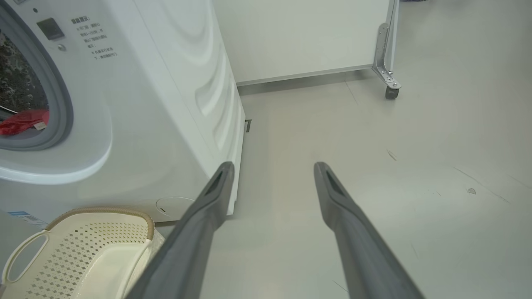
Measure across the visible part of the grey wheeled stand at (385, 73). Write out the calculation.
True span ≈ 24.7 cm
Opposite edges: (378, 33), (390, 98)
Apparent span = √((390 − 378)² + (98 − 33)²) = 66 px
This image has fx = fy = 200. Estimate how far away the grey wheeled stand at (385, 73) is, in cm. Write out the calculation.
Depth = focal length × true span ÷ apparent span = 200 × 24.7 ÷ 66 = 74.8 cm
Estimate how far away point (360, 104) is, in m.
0.755
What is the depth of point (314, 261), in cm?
41.8
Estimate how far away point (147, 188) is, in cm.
40.2
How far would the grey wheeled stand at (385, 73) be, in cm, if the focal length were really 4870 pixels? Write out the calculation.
Depth = focal length × true span ÷ apparent span = 4870 × 24.7 ÷ 66 = 1822.6 cm
